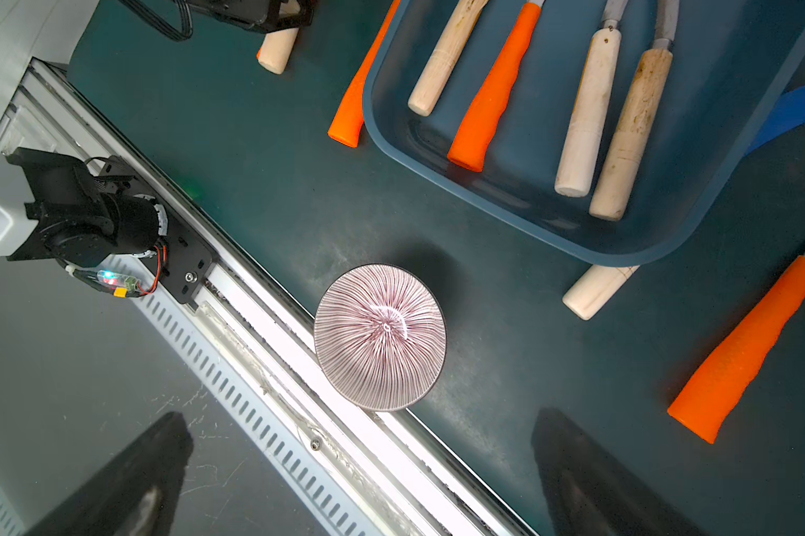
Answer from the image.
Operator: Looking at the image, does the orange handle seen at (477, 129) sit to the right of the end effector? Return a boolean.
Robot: True
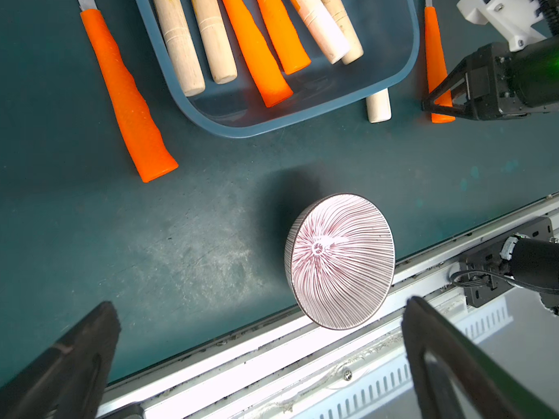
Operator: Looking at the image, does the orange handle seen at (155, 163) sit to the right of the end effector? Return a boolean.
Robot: False
